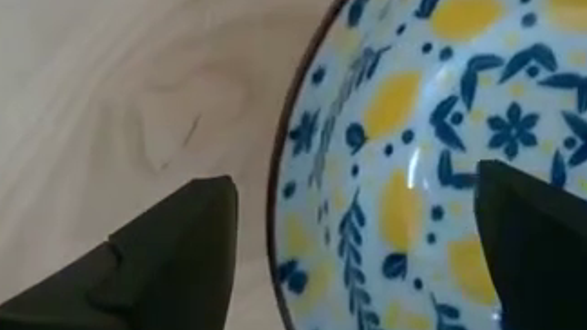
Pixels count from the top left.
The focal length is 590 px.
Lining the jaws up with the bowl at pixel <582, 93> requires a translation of 0.06 meters right and 0.00 meters up.
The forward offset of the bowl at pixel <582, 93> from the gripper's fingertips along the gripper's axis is 0.04 meters.
